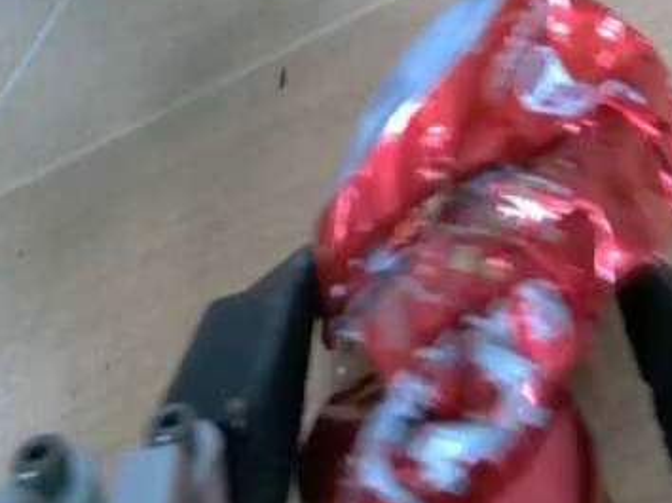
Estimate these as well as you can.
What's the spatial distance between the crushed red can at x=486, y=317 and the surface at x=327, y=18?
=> 9.8 cm.
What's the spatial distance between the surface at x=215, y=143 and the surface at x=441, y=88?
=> 7.8 cm.
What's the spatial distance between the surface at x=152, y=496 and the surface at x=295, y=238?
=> 8.5 cm.
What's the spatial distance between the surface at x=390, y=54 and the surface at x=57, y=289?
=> 10.4 cm.
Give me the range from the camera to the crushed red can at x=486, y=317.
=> 10.4 cm.
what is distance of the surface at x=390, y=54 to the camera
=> 16.7 cm.
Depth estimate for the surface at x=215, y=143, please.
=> 17.7 cm.
